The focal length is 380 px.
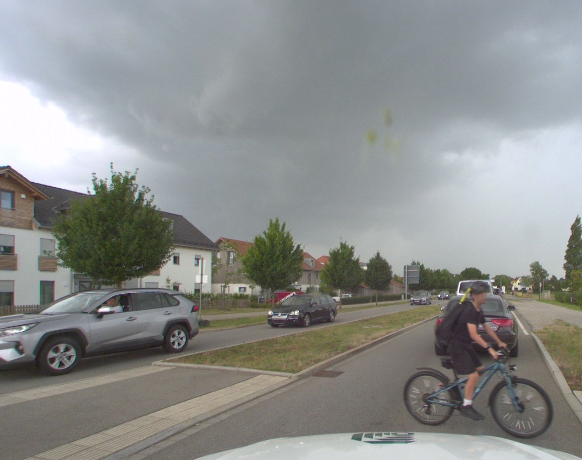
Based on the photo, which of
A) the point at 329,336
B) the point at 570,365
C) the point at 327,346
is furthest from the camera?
the point at 329,336

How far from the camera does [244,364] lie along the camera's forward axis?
304 inches

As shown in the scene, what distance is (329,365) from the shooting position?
25.1 ft

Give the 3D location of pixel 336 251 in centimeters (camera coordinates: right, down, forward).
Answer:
(482, 216, 3922)

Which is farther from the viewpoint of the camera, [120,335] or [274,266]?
[274,266]

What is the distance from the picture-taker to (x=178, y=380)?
6741mm

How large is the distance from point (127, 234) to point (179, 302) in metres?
7.87

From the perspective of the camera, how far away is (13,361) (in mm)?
7751

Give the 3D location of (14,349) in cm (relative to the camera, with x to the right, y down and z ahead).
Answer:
(-474, 215, 782)

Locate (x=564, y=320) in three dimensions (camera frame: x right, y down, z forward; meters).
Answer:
(13.25, 4.21, 15.97)

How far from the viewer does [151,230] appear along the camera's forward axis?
60.5 ft

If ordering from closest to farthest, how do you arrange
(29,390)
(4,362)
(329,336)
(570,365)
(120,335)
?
(570,365)
(29,390)
(4,362)
(120,335)
(329,336)

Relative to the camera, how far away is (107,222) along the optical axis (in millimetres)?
18115

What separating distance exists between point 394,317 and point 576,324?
842cm

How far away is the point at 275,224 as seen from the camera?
2987 centimetres

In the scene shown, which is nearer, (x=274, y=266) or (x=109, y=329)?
(x=109, y=329)

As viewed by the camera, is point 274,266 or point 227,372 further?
point 274,266

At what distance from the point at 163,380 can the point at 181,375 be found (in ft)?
1.16

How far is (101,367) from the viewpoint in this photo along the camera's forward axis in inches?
345

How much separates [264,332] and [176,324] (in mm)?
4787

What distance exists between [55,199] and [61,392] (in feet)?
108

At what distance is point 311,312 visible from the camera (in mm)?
16961

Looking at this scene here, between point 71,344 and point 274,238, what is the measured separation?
66.6 feet
